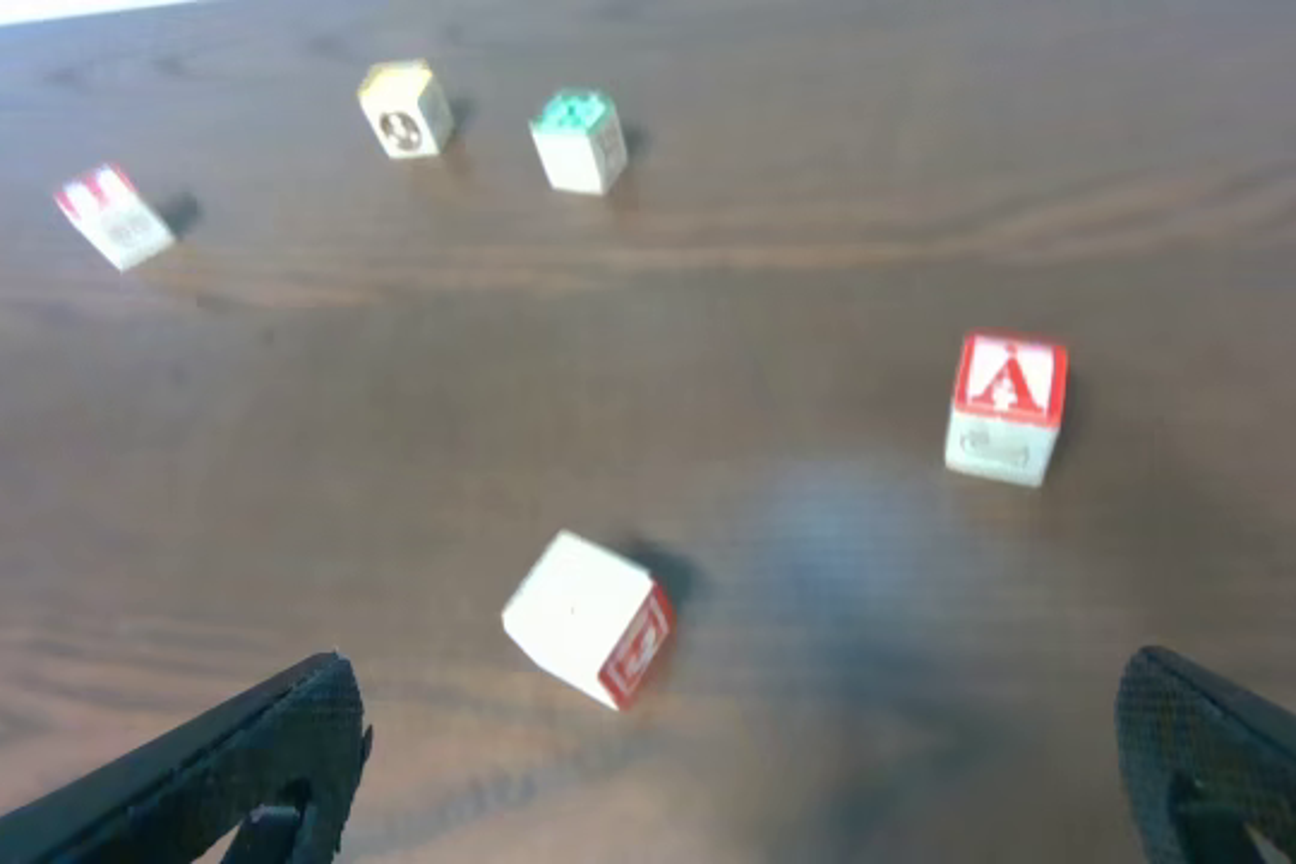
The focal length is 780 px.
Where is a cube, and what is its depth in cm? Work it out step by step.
Location: (1009, 392)
Edge pixels: (993, 476), (1021, 337)
Span in pixels = √((1021 − 993)² + (476 − 337)²) = 142 px
Actual span ≈ 4.3 cm
Depth = focal length × actual span / span in pixels = 780 × 4.3 / 142 = 23.6 cm
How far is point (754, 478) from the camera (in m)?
0.254
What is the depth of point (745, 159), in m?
0.359
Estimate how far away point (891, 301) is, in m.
0.293
